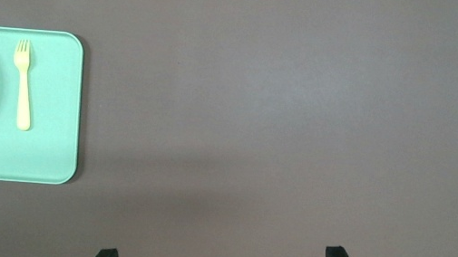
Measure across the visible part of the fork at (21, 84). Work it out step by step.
Actual span ≈ 15.6 cm
Edges: (21, 40), (22, 129)
Span in pixels = sqrt((22 - 21)^2 + (129 - 40)^2) = 89 px
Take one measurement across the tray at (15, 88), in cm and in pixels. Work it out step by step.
Actual span ≈ 26.6 cm
Edges: (10, 180), (19, 29)
Span in pixels = sqrt((19 - 10)^2 + (180 - 29)^2) = 151 px
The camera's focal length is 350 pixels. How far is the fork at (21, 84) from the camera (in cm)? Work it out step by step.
Distance = focal length * actual span / span in pixels = 350 * 15.6 / 89 = 61.3 cm
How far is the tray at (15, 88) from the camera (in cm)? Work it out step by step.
Distance = focal length * actual span / span in pixels = 350 * 26.6 / 151 = 61.7 cm
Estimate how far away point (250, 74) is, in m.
0.616
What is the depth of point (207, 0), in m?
0.611
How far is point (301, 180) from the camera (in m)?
0.622
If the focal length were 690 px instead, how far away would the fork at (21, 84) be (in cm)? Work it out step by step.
Distance = focal length * actual span / span in pixels = 690 * 15.6 / 89 = 120.9 cm
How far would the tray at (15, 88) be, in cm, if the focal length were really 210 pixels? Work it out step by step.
Distance = focal length * actual span / span in pixels = 210 * 26.6 / 151 = 37.0 cm
